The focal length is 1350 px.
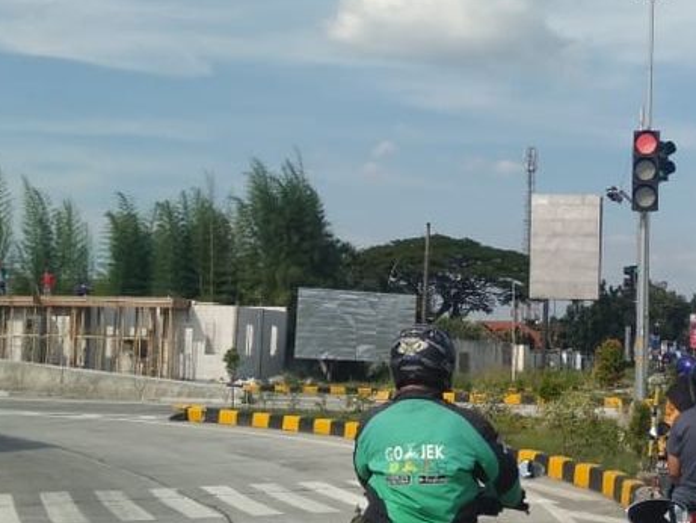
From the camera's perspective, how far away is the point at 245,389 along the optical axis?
1215 inches

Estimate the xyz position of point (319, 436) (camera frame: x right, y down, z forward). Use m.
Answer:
(-0.50, 3.06, 23.73)

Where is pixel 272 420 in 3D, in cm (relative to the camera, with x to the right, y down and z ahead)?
(-142, 301, 2561)

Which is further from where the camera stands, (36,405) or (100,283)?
(100,283)

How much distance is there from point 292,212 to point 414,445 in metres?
45.6

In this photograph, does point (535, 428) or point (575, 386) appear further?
point (575, 386)

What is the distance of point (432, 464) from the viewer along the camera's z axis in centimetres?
457

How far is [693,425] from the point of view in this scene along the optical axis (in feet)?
22.2

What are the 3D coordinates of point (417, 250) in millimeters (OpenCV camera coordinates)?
(3802, -619, 73650)

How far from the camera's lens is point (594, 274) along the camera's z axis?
27966 mm

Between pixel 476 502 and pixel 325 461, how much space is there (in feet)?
46.7

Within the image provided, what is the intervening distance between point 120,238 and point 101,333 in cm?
898

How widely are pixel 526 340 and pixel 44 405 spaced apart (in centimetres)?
4769

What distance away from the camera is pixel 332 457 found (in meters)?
19.4

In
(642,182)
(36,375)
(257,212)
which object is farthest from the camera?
(257,212)

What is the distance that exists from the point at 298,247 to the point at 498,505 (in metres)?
45.3

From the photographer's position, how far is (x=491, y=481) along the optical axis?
4.71 m

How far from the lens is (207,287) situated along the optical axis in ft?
163

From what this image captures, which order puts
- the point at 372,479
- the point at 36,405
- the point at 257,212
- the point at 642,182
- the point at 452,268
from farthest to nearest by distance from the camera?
the point at 452,268 → the point at 257,212 → the point at 36,405 → the point at 642,182 → the point at 372,479

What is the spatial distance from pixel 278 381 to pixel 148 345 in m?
4.06

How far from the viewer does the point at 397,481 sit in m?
4.57

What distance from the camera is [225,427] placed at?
2543cm

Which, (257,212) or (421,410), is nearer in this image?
(421,410)
